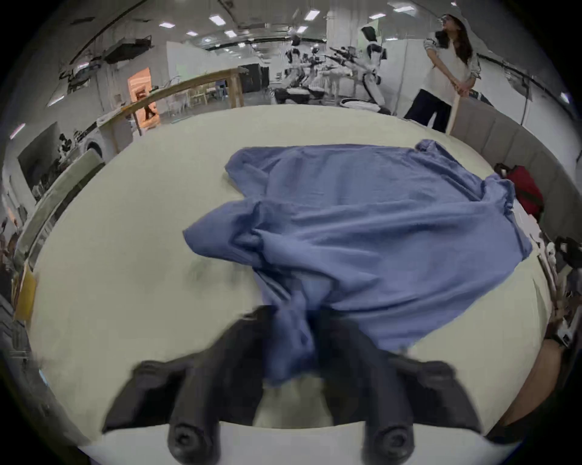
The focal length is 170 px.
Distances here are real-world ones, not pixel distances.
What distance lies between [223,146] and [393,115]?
361.4 cm

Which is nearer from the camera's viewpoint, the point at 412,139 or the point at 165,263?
the point at 165,263

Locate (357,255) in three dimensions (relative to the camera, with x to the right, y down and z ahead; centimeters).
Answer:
(5.7, 2.0, 13.9)

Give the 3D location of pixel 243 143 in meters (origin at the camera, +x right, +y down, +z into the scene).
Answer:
(-0.101, -0.192, 0.328)

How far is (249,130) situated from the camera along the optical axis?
394 millimetres

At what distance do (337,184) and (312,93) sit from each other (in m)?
4.741

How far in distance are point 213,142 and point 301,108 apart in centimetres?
48.6

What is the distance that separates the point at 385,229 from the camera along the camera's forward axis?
5.84 inches

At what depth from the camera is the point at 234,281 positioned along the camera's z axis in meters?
0.131

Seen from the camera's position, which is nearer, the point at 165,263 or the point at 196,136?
the point at 165,263

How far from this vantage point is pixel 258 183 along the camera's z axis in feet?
0.679

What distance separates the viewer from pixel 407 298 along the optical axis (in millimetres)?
113

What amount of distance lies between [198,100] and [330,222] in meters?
6.754

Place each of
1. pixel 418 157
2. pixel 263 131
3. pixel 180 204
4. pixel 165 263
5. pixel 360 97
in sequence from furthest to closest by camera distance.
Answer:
pixel 360 97
pixel 263 131
pixel 418 157
pixel 180 204
pixel 165 263

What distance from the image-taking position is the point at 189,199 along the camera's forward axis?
0.671 feet

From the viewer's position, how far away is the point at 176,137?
45.7 cm

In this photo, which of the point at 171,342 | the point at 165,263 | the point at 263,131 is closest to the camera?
the point at 171,342

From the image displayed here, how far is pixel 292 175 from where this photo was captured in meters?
0.206

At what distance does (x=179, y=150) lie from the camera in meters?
0.348

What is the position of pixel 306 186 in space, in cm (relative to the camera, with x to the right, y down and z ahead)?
(1.7, -5.4, 19.6)

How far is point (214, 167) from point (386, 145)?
1.239 feet

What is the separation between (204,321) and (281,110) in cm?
74.6
